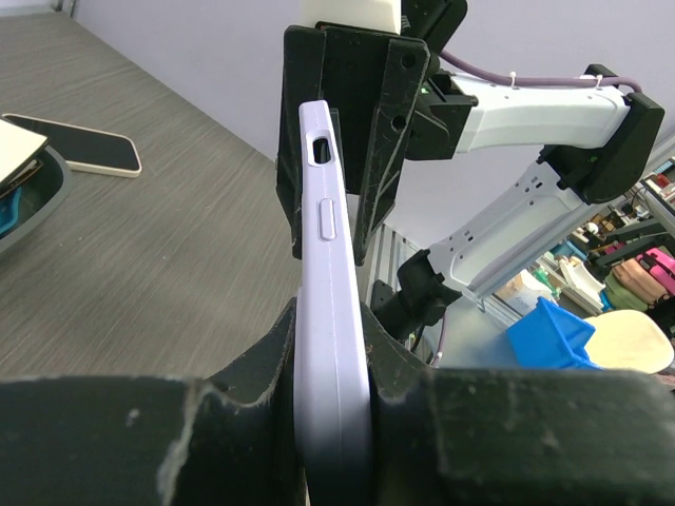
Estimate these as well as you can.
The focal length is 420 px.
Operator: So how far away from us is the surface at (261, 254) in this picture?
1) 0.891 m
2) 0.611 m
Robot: 2
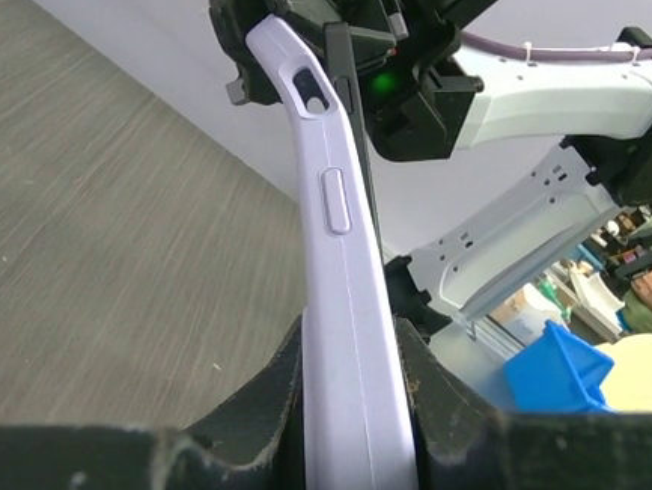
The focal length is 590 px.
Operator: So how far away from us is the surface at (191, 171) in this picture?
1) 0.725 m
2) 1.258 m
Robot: 1
